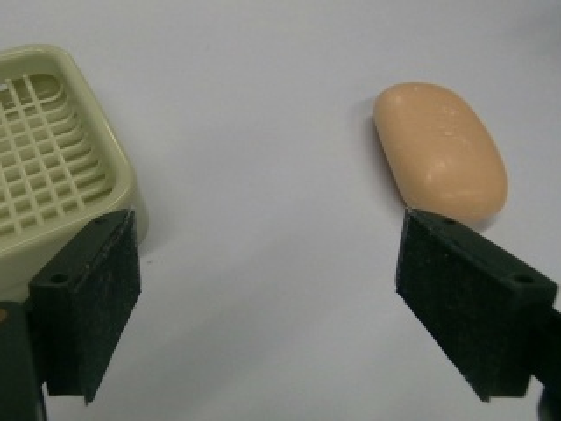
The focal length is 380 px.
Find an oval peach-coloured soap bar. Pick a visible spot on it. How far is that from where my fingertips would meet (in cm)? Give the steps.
Where the fingertips would meet: pixel (260, 236), depth ~ 11.4 cm
Oval peach-coloured soap bar: pixel (442, 156), depth ~ 18.2 cm
Forward = object depth - fingertip depth = 18.2 - 11.4 = 6.8 cm
Right of the fingertips ~ 9.3 cm
Down from the fingertips ~ -3.3 cm
Distance = sqrt(forward**2 + right**2 + down**2) = sqrt(6.8**2 + 9.3**2 + (-3.3)**2) = 12.0 cm
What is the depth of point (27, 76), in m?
0.202
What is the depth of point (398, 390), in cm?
14.4
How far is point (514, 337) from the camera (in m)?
0.066
